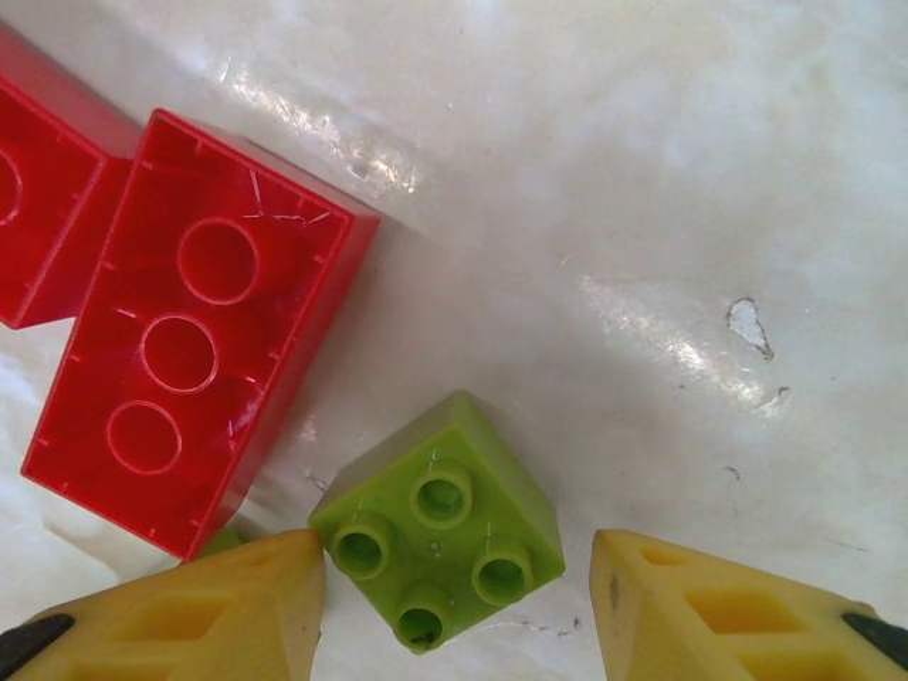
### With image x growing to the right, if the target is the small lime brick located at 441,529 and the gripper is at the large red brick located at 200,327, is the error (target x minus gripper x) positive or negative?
positive

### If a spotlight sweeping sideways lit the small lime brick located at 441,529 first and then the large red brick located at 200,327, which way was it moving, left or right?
left

